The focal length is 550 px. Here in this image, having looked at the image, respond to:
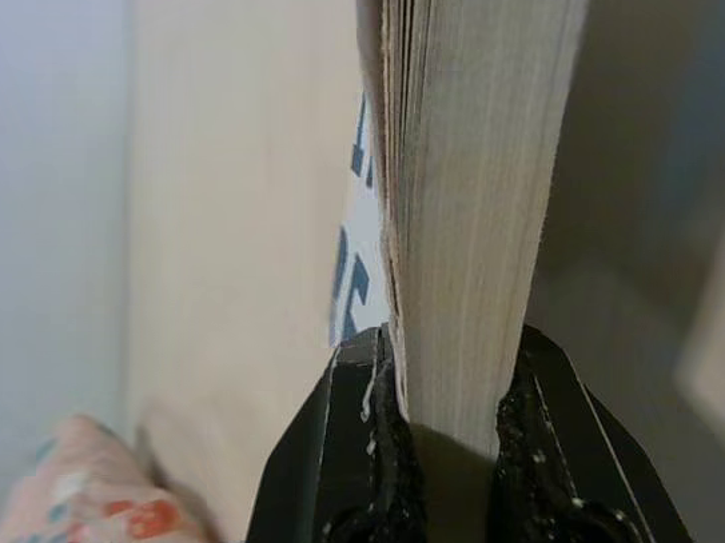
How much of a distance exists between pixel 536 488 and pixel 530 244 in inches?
1.09

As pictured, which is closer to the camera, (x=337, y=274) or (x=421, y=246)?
(x=421, y=246)

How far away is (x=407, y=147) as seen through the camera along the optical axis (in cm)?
6.0

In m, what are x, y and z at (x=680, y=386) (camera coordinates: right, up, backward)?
(0.055, -0.020, -0.092)

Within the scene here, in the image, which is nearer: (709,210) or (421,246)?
(421,246)

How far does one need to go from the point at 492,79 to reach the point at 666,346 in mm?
63

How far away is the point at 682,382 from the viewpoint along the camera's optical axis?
9.1cm

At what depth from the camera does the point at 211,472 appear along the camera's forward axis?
1.200 ft

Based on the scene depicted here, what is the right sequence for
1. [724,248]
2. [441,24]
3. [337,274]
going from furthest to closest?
[337,274]
[724,248]
[441,24]

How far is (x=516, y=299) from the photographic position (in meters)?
0.063

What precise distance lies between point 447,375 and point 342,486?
0.69 inches

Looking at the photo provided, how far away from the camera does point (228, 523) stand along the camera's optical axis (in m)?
0.333

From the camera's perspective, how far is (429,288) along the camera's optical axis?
0.062 meters

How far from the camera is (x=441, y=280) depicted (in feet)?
0.204

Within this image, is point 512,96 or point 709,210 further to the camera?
point 709,210

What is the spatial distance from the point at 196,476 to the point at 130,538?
0.197 ft

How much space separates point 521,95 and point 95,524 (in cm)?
41.1

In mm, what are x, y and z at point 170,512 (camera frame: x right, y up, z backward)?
(-134, -168, -379)

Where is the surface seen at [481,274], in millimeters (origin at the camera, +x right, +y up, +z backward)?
(14, 0, -62)

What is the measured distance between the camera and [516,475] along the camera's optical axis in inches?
2.47

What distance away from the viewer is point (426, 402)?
6.6cm

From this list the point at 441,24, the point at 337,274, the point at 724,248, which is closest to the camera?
the point at 441,24
